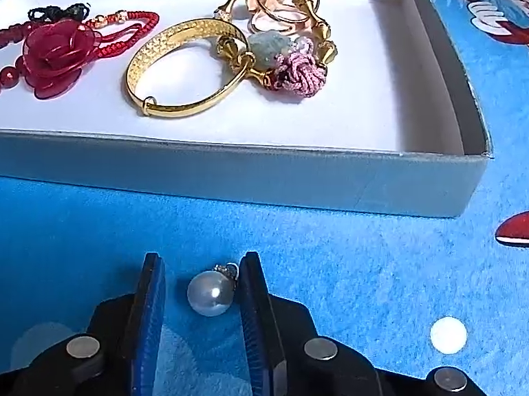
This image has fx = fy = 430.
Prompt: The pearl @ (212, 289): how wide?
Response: 0.014 metres

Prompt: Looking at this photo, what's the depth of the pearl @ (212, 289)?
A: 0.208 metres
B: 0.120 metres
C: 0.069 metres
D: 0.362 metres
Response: B

